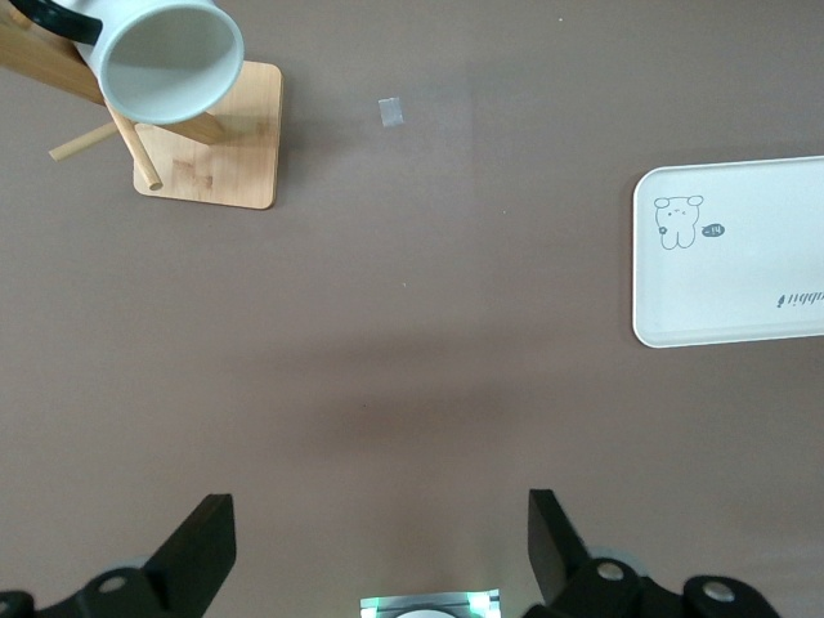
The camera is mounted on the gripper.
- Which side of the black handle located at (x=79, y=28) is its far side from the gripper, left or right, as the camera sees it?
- left
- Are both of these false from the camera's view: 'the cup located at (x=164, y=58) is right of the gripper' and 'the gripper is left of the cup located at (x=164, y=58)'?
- yes
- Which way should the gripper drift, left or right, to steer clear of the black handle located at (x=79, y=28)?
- right
